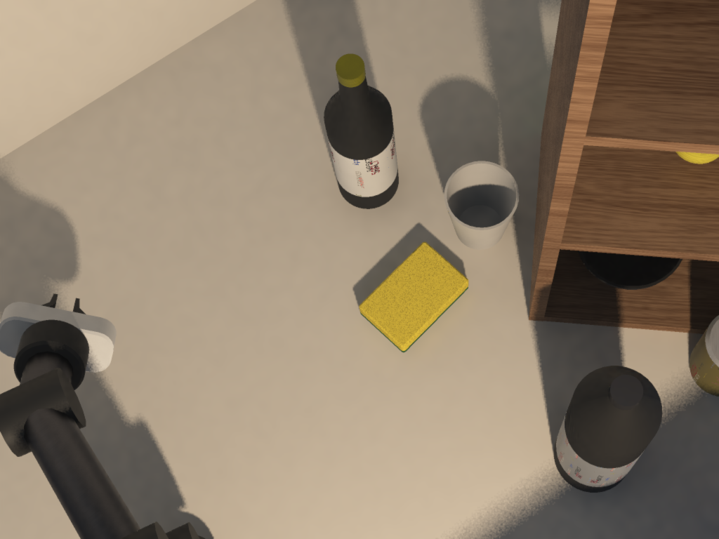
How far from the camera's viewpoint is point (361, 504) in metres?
1.476

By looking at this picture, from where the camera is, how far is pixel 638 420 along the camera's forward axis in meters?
1.214

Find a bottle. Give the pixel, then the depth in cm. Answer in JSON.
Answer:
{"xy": [607, 428], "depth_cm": 122.2}

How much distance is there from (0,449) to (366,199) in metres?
0.528

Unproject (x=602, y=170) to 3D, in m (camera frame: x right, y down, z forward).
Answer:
(0.245, -0.100, 1.299)

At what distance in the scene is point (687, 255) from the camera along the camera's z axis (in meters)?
1.272

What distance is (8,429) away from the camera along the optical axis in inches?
50.21

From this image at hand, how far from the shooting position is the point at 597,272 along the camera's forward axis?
1506 mm

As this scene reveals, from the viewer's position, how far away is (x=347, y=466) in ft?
4.892

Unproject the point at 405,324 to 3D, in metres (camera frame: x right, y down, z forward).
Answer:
(0.054, 0.065, 1.514)

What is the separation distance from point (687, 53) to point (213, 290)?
0.712 metres

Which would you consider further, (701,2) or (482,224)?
(482,224)

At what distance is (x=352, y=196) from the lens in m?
1.566

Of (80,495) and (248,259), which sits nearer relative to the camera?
(80,495)

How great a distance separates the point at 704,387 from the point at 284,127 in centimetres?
60.5

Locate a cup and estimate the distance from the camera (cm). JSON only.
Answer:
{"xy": [481, 203], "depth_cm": 157.6}

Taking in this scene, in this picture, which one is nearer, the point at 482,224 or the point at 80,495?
the point at 80,495

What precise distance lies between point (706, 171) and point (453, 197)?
0.330 m

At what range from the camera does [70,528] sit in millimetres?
1490
